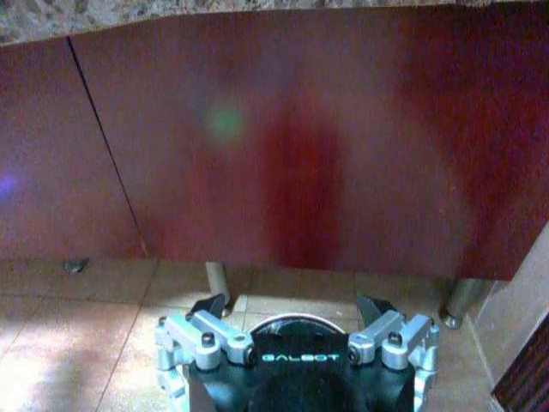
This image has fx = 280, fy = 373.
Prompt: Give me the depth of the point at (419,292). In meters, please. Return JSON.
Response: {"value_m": 0.780}

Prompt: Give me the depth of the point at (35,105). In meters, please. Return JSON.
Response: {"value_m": 0.456}

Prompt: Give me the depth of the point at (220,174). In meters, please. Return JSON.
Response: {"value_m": 0.497}

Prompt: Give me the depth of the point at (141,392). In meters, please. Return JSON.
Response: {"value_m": 0.679}

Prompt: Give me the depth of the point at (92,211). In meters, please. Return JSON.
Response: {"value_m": 0.564}

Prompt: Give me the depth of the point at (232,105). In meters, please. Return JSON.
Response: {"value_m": 0.429}

